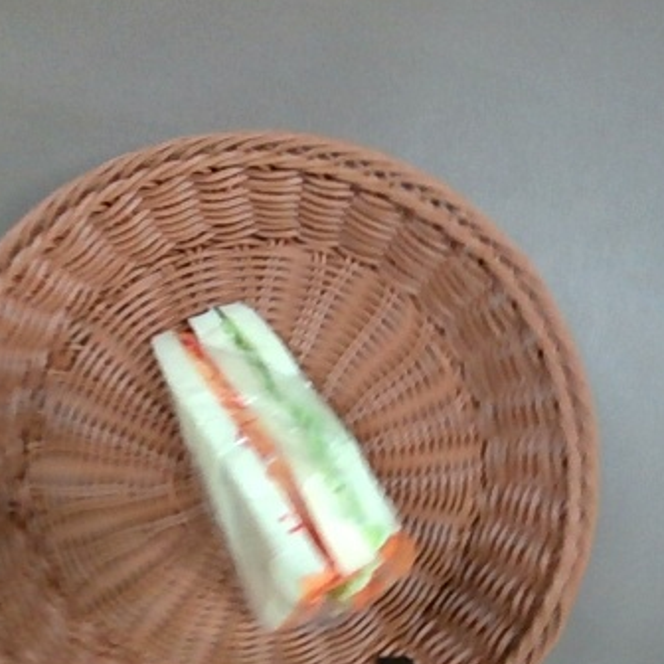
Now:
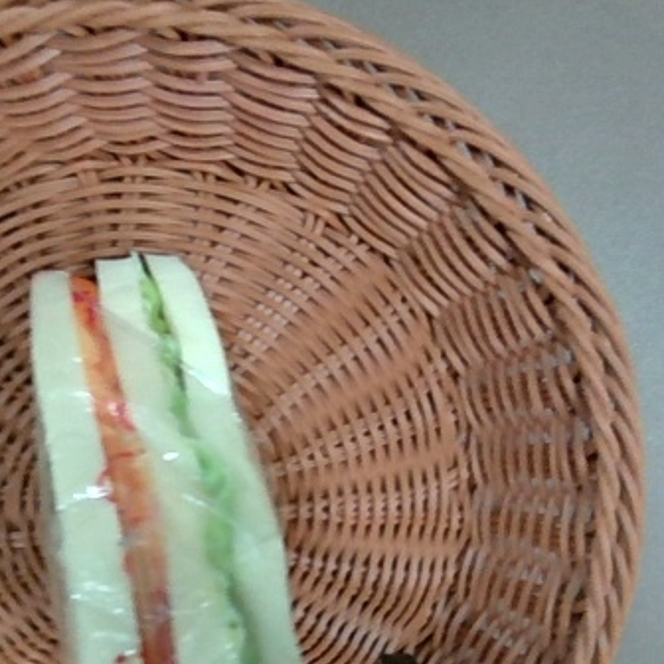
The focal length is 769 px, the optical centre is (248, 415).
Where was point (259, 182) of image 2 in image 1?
[277, 241]
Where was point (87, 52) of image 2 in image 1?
[158, 194]
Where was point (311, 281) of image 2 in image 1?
[328, 295]
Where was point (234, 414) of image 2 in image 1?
[304, 382]
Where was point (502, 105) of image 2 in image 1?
[421, 148]
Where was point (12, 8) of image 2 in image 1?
[113, 183]
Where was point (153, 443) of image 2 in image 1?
[261, 410]
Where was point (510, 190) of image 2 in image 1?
[436, 203]
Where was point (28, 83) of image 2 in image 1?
[126, 222]
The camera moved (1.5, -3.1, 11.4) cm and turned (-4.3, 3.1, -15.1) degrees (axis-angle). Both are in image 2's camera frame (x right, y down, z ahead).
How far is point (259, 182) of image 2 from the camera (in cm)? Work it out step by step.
In image 1: (277, 241)
Lens distortion: small
Corrected for the turn = (277, 241) rotated by (4.3, -3.1, 15.1) degrees = (289, 189)
Parallax in x = 289 - 259 = 30 px
Pixels from centre = 289 - 248 = 41 px
Depth = (focal length × move right - pixels from centre × move ahead) / parallax = (769 × 1.5 - 41 × 11.4) / 30 = (1153.5 - 467.4) / 30 = 686.1 / 30 = 22.9 cm
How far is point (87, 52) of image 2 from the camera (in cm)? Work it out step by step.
In image 1: (158, 194)
Lens distortion: small
Corrected for the turn = (158, 194) rotated by (4.3, -3.1, 15.1) degrees = (184, 107)
Parallax in x = 184 - 87 = 97 px
Pixels from centre = 184 - 248 = -64 px
Depth = (focal length × move right - pixels from centre × move ahead) / parallax = (769 × 1.5 - (-64) × 11.4) / 97 = (1153.5 - (-729.6)) / 97 = 1883.1 / 97 = 19.4 cm
